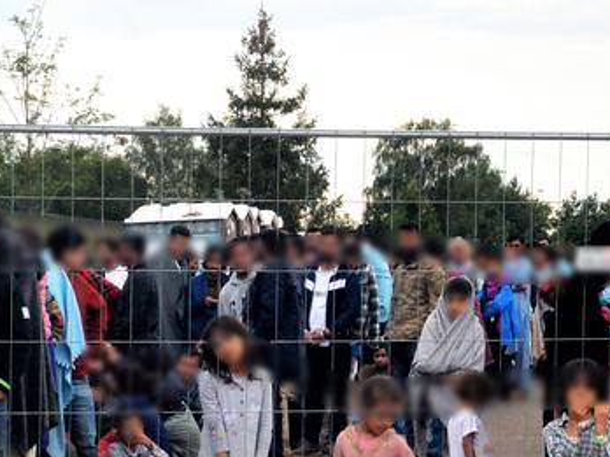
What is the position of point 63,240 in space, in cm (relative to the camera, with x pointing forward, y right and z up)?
(788, -107, -5)

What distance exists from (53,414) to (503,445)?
2.14m

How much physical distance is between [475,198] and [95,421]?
2.04m

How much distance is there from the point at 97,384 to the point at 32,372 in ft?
1.01

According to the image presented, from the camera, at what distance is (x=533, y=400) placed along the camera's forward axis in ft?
27.2

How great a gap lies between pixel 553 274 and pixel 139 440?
6.81 ft

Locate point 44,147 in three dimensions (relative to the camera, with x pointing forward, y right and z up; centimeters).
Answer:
(808, -118, 37)

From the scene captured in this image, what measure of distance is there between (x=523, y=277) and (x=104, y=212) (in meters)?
2.00

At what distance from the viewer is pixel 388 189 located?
832 centimetres

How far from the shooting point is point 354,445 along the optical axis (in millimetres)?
8556

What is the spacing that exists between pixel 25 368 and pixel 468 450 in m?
2.19

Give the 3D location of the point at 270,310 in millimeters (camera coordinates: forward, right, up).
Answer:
(8273, -159, -383)

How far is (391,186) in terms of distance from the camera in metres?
8.33

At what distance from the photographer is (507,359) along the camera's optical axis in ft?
27.0

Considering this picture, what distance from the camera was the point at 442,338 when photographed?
829cm

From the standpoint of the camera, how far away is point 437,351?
327 inches

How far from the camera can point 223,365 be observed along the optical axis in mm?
8308

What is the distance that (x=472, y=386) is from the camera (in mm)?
8245
